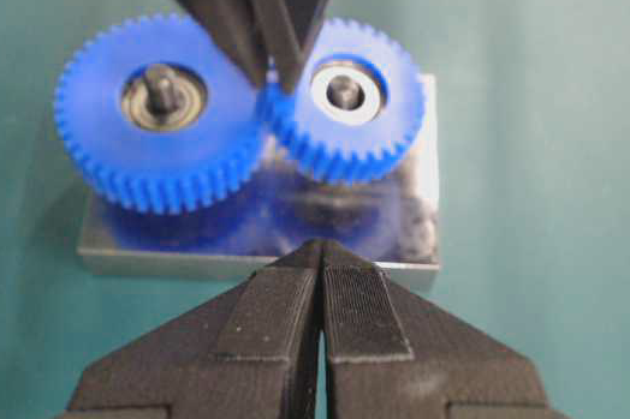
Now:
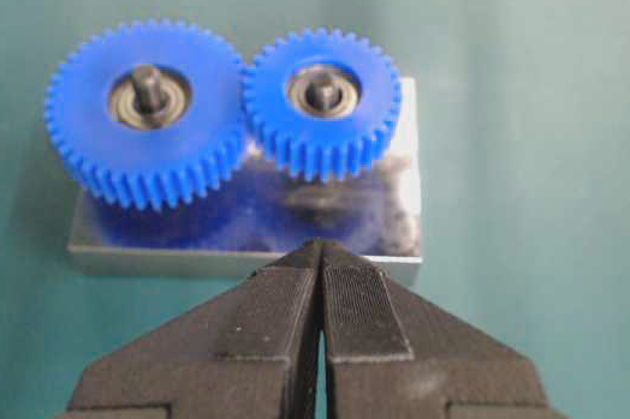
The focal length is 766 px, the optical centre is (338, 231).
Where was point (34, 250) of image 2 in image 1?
[43, 251]
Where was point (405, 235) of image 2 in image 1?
[424, 241]
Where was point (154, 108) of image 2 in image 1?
[168, 109]
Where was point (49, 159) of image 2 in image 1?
[58, 156]
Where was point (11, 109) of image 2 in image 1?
[19, 105]
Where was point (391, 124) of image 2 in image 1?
[412, 125]
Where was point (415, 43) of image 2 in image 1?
[433, 39]
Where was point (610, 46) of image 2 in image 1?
out of view
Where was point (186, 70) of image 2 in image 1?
[201, 69]
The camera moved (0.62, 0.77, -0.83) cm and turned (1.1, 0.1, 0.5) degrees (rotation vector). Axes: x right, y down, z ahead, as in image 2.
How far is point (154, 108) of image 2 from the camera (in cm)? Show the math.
Match in image 1: (168, 109)
Lens distortion: small
With the camera's turn undone = (168, 109) rotated by (-1.1, -0.1, -0.5) degrees = (166, 125)
Disparity in y = 125 − 108 = 17 px
Pixels from centre = 125 − 231 = -106 px
Depth = (focal length × move down − pixels from centre × move ahead) / disparity = (766 × 0.77 − (-106) × (-0.83)) / 17 = (589.82 − 87.98) / 17 = 501.84 / 17 = 29.5 cm
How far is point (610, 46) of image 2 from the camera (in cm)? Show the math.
Match in image 1: out of view, so can't triangulate
Depth by eye ≈ 40.1 cm
